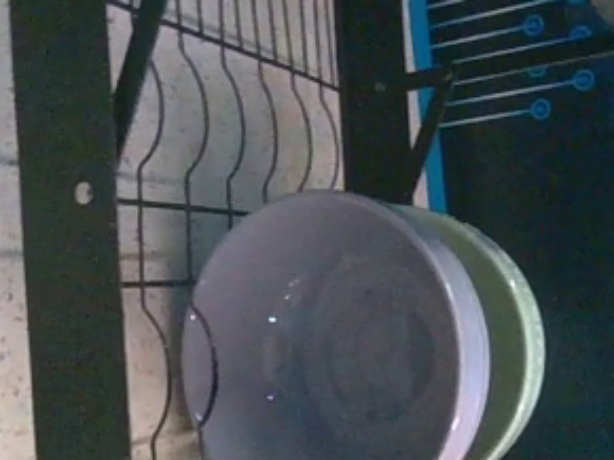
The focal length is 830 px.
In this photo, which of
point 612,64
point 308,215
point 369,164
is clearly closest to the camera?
point 308,215

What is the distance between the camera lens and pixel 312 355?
41.9 centimetres

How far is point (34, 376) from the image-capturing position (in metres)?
0.308

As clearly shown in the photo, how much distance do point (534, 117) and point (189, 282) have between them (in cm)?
45.0

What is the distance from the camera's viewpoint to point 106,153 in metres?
0.296

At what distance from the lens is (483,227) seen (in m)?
0.795

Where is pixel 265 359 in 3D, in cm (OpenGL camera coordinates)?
(-2.1, -6.6, -41.6)

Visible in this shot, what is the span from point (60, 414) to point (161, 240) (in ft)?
0.472

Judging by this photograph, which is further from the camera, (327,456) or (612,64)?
(612,64)

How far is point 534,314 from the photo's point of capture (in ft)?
1.327

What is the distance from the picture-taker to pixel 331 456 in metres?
0.397

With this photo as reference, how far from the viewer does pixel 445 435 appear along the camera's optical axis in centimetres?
32.6

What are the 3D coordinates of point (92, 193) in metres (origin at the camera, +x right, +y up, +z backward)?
(-0.078, 0.013, -0.299)

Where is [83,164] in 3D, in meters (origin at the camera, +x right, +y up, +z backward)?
(-0.081, 0.023, -0.301)

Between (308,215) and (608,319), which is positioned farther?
(608,319)

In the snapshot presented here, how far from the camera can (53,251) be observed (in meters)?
0.306

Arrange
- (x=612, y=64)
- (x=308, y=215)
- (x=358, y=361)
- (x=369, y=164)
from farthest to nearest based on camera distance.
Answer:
(x=612, y=64) > (x=369, y=164) > (x=358, y=361) > (x=308, y=215)

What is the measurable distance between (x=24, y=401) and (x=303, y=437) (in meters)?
0.139

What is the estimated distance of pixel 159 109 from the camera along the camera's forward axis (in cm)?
40.8

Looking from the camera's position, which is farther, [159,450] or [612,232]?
[612,232]

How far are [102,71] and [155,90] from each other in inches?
5.26

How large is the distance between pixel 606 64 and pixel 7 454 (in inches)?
23.78

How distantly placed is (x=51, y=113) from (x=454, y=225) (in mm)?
203
